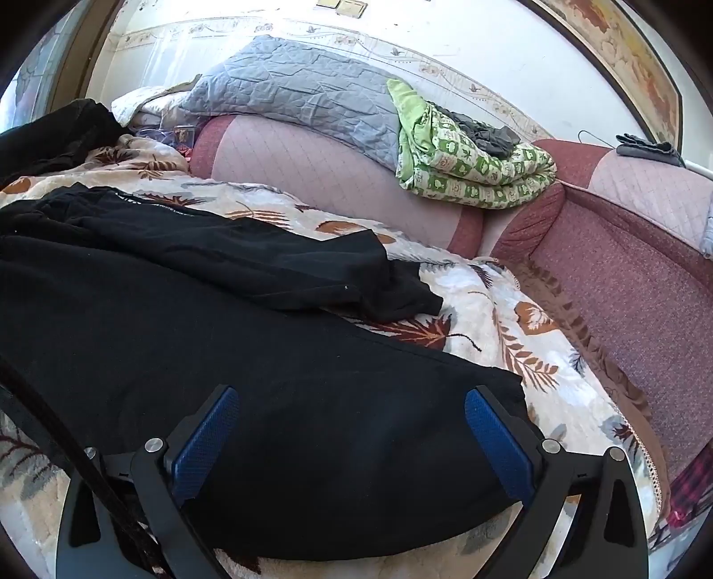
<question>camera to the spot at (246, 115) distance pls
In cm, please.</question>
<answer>About 53.0 centimetres.</answer>
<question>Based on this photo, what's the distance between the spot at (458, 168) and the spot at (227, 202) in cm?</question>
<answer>About 45.6 centimetres.</answer>
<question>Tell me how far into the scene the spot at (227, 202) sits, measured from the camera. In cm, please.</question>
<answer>About 38.7 centimetres.</answer>
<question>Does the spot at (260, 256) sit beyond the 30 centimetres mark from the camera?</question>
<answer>No.</answer>
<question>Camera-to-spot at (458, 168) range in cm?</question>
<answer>About 49.4 centimetres.</answer>
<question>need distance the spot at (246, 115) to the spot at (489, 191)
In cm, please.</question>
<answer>About 63.6 centimetres.</answer>
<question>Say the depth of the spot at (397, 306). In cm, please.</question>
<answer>About 27.4 centimetres.</answer>
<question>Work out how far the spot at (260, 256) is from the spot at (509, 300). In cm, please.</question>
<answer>About 45.7 centimetres.</answer>
